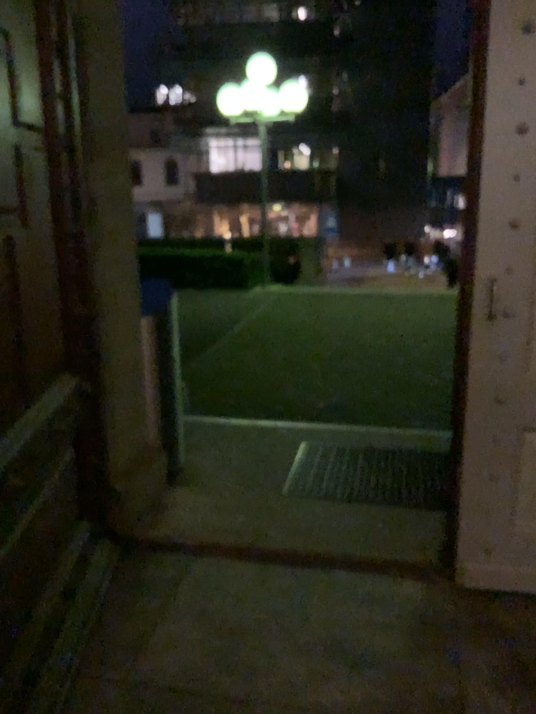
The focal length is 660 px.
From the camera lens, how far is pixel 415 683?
208 cm

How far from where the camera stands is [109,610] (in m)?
2.44

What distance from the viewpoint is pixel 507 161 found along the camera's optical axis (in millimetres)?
2179

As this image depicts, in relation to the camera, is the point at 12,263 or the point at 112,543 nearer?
the point at 12,263

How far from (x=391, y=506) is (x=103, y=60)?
2314mm

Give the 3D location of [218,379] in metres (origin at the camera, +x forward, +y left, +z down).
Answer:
(4.88, 0.36, 0.17)

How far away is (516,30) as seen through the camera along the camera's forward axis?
2.09 m

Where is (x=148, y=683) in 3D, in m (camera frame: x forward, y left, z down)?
(2.09, 0.37, 1.02)

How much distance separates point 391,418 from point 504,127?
2.43 m

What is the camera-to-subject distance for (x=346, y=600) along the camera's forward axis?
2.48 meters

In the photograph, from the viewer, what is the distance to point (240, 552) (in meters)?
2.80

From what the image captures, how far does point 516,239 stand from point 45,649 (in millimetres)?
1980

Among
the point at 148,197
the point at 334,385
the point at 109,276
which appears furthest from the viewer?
the point at 334,385

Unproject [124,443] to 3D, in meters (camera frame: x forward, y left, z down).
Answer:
(2.94, 0.64, 0.38)

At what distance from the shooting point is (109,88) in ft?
8.54

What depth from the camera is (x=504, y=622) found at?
2.36 meters

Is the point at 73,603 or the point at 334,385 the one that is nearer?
the point at 73,603

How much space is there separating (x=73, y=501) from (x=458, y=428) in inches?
57.0

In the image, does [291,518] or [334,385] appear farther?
[334,385]

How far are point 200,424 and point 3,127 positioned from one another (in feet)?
9.37

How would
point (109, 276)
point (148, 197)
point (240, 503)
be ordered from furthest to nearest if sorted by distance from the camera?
point (240, 503) → point (148, 197) → point (109, 276)

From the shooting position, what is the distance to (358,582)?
259cm

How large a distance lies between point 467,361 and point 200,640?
1.36m
